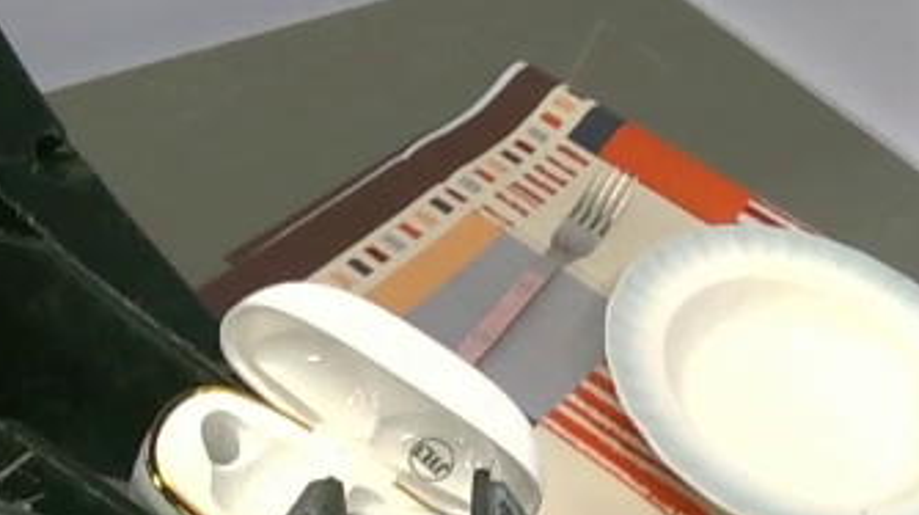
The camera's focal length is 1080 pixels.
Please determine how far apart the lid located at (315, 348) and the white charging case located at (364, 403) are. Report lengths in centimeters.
1.1 cm
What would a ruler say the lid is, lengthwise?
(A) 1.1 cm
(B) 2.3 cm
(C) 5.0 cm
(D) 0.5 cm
(C)
